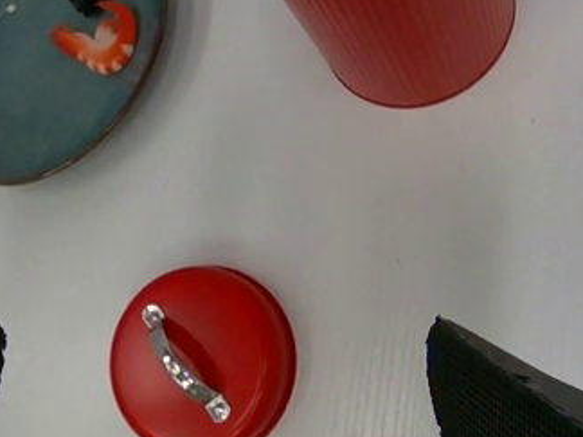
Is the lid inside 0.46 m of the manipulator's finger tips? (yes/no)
yes
